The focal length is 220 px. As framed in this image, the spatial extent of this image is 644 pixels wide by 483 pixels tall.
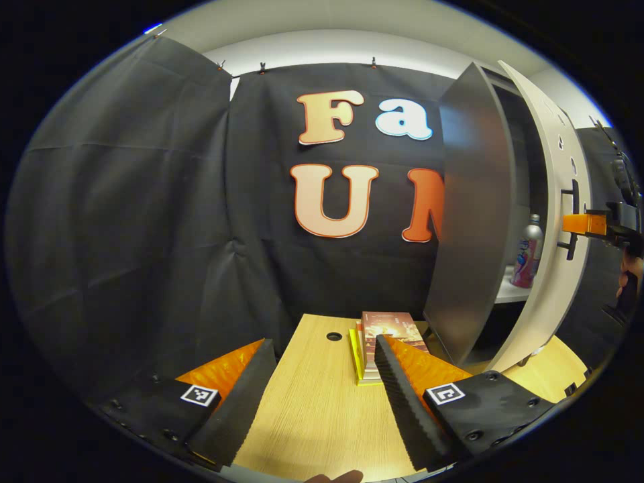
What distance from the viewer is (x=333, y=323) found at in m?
0.824

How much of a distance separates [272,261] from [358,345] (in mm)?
540

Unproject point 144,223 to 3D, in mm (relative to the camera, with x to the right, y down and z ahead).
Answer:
(-534, -63, 481)

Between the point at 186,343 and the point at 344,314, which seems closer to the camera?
the point at 186,343

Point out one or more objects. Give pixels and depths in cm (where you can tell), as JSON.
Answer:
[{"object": "cabinet", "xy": [472, 215], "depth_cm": 42.0}, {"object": "wooden table", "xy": [311, 416]}]

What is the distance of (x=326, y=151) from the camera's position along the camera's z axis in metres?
0.777

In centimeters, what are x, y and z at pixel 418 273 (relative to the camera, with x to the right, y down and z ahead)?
(39.0, 14.4, 79.2)

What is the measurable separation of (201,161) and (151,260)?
0.443 meters

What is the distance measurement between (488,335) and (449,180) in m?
0.560

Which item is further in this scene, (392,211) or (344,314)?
(344,314)

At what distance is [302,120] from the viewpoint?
2.514 feet

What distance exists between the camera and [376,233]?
0.796 metres

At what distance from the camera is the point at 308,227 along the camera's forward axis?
83.8cm

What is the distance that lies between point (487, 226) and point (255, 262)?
83.7 centimetres

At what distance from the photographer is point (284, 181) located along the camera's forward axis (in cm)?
83.1

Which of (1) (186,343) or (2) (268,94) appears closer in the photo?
(1) (186,343)

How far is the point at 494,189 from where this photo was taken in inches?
12.66

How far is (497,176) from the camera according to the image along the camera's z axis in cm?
30.2
